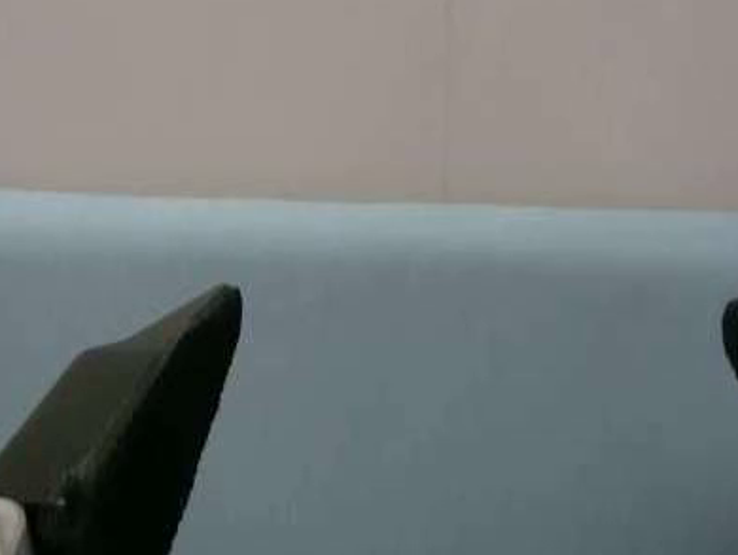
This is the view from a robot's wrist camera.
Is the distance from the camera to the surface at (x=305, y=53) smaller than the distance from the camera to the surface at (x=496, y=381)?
No
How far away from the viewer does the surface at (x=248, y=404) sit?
367 millimetres
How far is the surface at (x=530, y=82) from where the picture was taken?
434 millimetres
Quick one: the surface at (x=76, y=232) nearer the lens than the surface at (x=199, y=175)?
Yes
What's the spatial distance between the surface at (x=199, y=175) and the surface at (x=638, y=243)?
307 millimetres
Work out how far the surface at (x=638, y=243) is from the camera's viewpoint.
340 millimetres
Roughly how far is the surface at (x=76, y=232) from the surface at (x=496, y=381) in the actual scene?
251 millimetres
